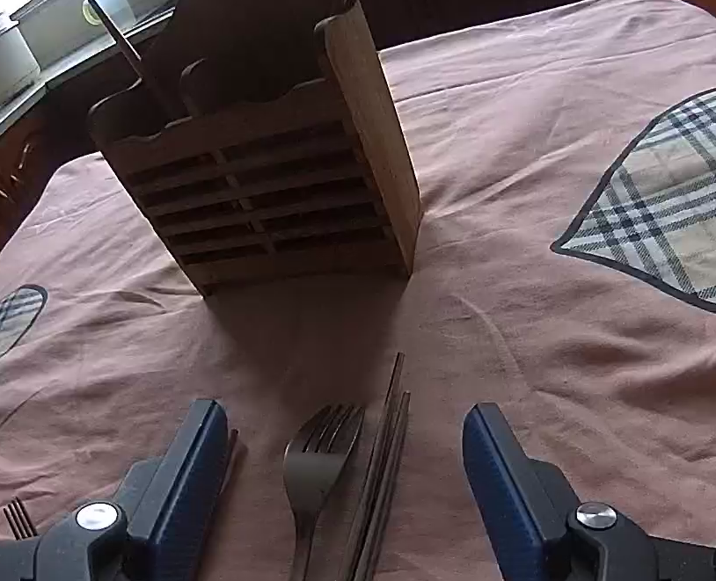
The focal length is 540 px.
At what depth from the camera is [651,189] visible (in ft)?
0.872

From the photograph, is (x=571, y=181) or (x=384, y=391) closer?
(x=384, y=391)

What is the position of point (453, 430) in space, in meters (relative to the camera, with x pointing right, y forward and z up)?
(0.039, 0.213, -0.057)

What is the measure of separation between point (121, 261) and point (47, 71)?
1.685 metres

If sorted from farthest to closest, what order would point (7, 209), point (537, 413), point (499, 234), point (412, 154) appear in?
point (7, 209), point (412, 154), point (499, 234), point (537, 413)

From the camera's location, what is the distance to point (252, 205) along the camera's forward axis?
27.8cm

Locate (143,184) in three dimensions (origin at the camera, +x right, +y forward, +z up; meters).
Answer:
(-0.119, 0.281, 0.059)

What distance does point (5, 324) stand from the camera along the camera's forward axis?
40.6 cm

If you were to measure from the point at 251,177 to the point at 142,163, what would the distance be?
6.4 cm

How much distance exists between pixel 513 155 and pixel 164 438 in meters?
0.267

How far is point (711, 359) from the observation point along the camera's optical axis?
0.601ft

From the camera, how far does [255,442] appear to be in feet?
0.784

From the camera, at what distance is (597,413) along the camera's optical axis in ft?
0.632

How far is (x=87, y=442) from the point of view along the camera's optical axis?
10.83 inches

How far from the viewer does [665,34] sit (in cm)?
38.4

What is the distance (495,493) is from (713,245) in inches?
7.92

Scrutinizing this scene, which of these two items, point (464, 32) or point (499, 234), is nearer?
point (499, 234)

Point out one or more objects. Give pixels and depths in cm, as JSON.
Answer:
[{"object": "steel fork", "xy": [322, 456], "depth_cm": 21.0}, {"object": "slatted wooden utensil holder", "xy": [260, 162], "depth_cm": 25.6}]
